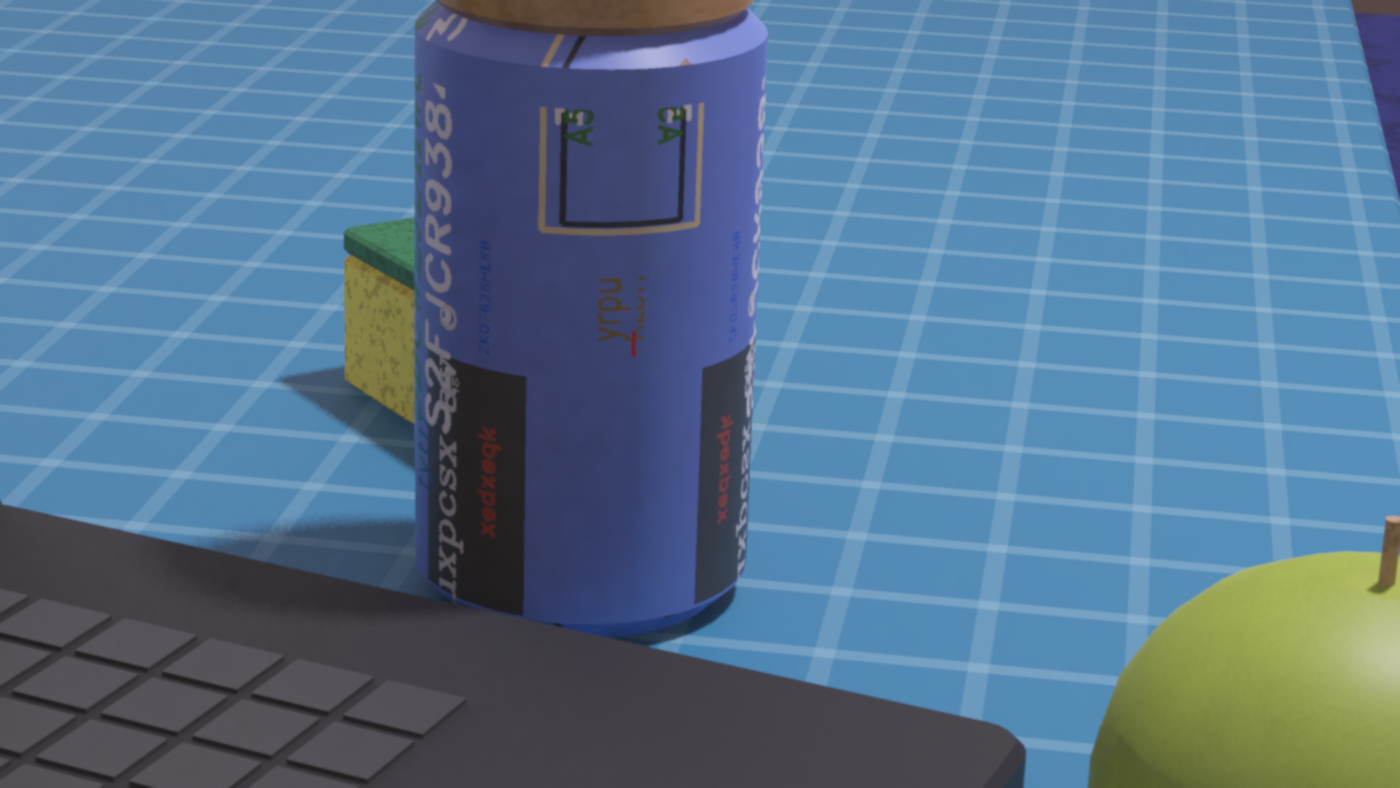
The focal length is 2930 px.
In this picture, how far from the camera is the surface at column 340, row 115? [inches] Digits only.
37.5
the depth at the surface at column 712, row 479? [inches] Digits only.
22.7
How far is the surface at column 764, row 263 from me, looking through this camera? [inches] Digits only.
32.2
camera to the surface at column 700, row 154 distance pls
[inches] Digits only.
21.6
How far off is the surface at column 281, row 581 from whoever took this picture? [inches] Digits only.
22.6
Report the point-to-point distance between the surface at column 764, row 263 and the surface at column 700, row 154. [inches] Digits only.
10.6
So how far away from us is the surface at column 4, row 55 in this picture? [inches] Digits only.
39.9
Need depth of the surface at column 639, row 83 from the camera. [inches] Digits only.
21.1
